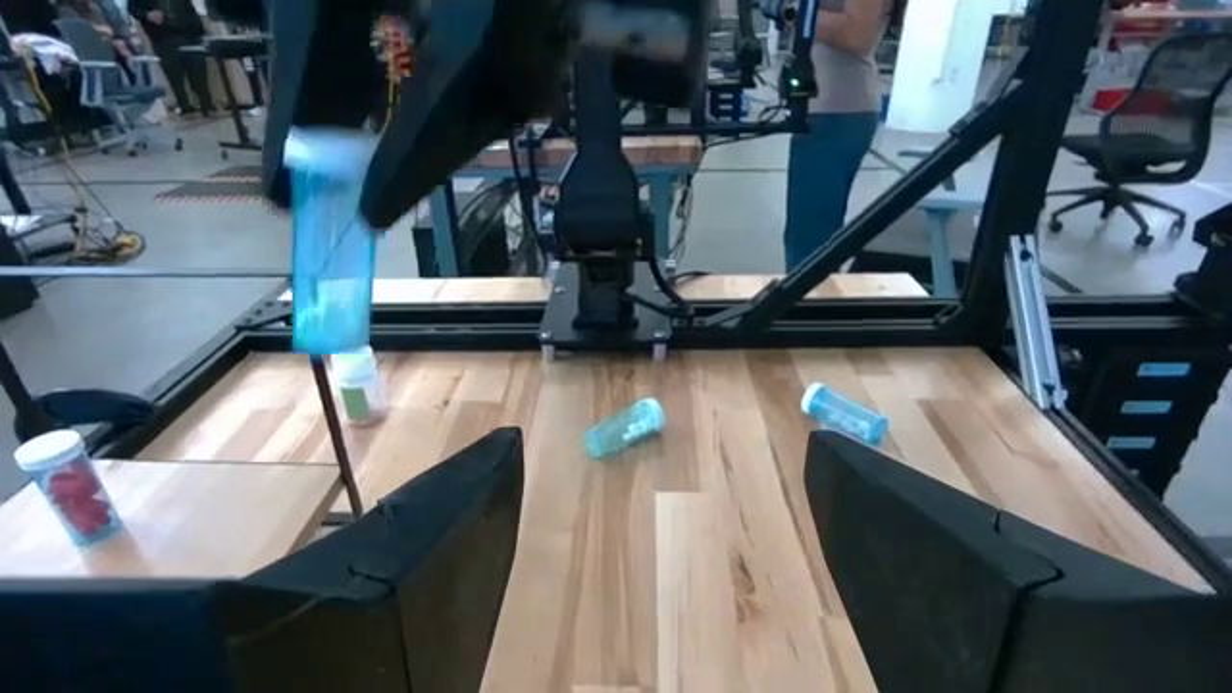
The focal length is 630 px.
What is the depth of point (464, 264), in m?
1.736
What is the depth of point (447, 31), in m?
0.141
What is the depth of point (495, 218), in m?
2.196
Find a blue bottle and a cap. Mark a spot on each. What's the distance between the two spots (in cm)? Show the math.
Blue bottle: at (840, 414), depth ≈ 48.4 cm
Cap: at (58, 445), depth ≈ 32.6 cm
Gap across the image ≈ 46.8 cm
Depth gap = 48.4 - 32.6 = 15.8 cm
Straight-line distance = sqrt(gap across the image^2 + depth gap^2) = sqrt(46.8^2 + 15.8^2) = 49.4 cm
